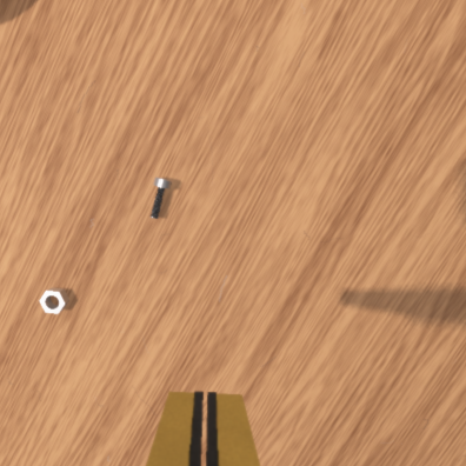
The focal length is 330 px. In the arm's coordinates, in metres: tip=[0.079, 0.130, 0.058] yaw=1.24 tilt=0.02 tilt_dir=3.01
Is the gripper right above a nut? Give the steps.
Nut: at (48, 303)
Going straight down, the gripper lands at: (208, 291)
Offset right in the picture ≈ -0.093 m
Offset up in the picture ≈ -0.009 m
Picture right, in the arm's axes = (cos(yaw), sin(yaw)) = (cos(1.24), sin(1.24)) = (0.325, 0.946)
Picture up, in the arm's axes = (-sin(yaw), cos(yaw)) = (-0.946, 0.325)
Move = offset right × picture right + offset up × picture up = -0.093 × (0.325, 0.946) + (-0.009) × (-0.946, 0.325) = (-0.022, -0.091) m
Target = tip + move = (0.079, 0.130) + (-0.022, -0.091) = (0.057, 0.039) m
Length of the move = √((-0.022)² + (-0.091)²) = 0.094 m
Lined up (within 0.02 m)? 0.094 ≥ 0.02, so no
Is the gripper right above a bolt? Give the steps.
Bolt: at (159, 195)
Going straight down, the gripper lands at: (208, 291)
Offset right in the picture ≈ -0.028 m
Offset up in the picture ≈ 0.054 m
Picture right, in the arm's axes = (cos(yaw), sin(yaw)) = (cos(1.24), sin(1.24)) = (0.325, 0.946)
Picture up, in the arm's axes = (-sin(yaw), cos(yaw)) = (-0.946, 0.325)
Move = offset right × picture right + offset up × picture up = -0.028 × (0.325, 0.946) + 0.054 × (-0.946, 0.325) = (-0.060, -0.009) m
Target = tip + move = (0.079, 0.130) + (-0.060, -0.009) = (0.019, 0.121) m
Length of the move = √((-0.060)² + (-0.009)²) = 0.061 m
Lined up (within 0.02 m)? 0.061 ≥ 0.02, so no
